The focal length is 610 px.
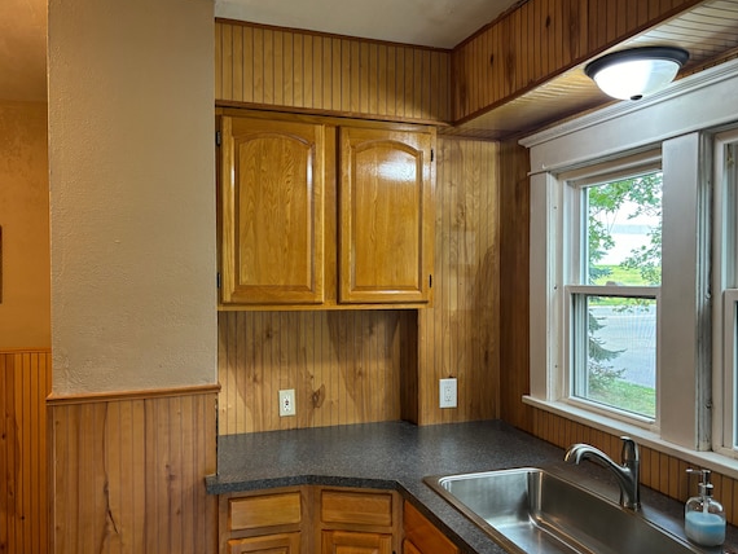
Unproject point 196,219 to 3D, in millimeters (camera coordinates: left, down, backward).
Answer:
(573, -191, -2036)

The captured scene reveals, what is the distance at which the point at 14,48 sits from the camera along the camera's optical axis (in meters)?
2.54

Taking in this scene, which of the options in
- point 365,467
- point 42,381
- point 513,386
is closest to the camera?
point 365,467

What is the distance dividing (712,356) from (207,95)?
69.6 inches

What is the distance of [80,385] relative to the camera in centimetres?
193

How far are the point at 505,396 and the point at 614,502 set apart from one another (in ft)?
3.13

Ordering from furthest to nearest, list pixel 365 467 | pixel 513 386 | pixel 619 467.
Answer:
pixel 513 386
pixel 365 467
pixel 619 467

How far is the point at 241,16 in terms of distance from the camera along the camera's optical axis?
7.18ft

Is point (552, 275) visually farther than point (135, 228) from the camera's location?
Yes

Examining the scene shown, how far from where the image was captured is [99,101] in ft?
6.37

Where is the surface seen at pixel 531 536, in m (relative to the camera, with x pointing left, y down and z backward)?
(-0.53, 0.85, -1.98)

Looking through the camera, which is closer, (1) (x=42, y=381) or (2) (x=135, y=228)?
(2) (x=135, y=228)

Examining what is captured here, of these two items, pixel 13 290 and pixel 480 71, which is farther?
pixel 13 290

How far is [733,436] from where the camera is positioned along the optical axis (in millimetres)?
1698

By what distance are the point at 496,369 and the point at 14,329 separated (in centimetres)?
253

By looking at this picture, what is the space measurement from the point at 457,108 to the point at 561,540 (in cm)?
163

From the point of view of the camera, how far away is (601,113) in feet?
6.88

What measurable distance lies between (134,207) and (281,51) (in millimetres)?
812

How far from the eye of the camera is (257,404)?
2.52 meters

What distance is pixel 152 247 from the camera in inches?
78.3

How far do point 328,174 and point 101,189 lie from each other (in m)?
0.80

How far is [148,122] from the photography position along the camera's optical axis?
1.99 metres

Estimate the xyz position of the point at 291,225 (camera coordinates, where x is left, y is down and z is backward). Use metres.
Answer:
(0.29, -0.19, -2.27)
